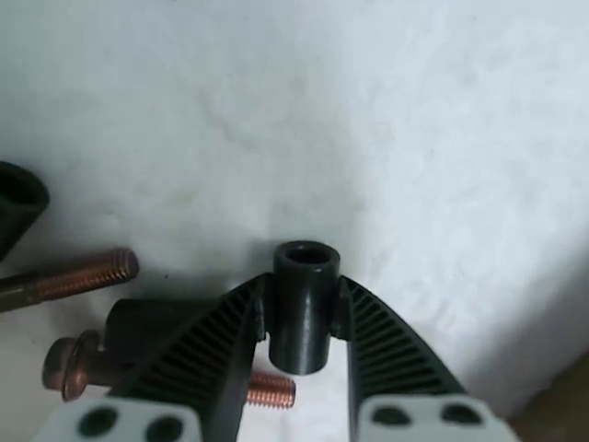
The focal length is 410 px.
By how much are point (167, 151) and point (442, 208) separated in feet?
0.231

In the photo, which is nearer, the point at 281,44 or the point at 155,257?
the point at 281,44

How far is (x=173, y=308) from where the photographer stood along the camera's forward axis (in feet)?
0.386

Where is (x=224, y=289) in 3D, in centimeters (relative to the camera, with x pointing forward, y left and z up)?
(11.7, 2.3, -1.9)

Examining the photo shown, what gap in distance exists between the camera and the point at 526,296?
0.118m

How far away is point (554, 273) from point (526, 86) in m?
0.052

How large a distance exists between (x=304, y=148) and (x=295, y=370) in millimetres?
61

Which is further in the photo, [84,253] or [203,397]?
[84,253]

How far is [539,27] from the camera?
0.091m

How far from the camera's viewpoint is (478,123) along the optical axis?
0.099 metres

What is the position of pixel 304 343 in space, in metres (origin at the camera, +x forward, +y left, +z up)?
(0.110, 0.000, -0.033)

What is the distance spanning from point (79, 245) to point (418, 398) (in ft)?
0.298

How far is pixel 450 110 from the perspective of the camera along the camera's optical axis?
0.098 metres

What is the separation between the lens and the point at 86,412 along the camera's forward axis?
0.074 m

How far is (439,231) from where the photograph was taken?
0.111 meters

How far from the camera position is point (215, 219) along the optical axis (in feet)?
0.350

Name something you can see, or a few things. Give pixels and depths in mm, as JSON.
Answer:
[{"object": "black sleeve", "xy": [304, 322], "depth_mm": 108}]

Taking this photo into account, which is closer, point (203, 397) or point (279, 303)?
point (203, 397)
